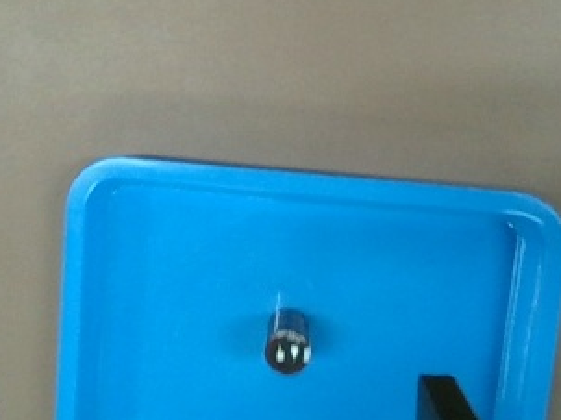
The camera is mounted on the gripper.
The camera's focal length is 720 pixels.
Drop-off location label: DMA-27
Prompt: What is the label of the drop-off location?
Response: The drop-off location label is DMA-27.

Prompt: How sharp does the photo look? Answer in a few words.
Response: Slightly blurry and grainy.

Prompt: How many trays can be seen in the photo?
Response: There is one tray.

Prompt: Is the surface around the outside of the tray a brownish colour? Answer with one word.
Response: Yes

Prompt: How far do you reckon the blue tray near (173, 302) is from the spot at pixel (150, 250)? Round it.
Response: They're about 4 cm apart.

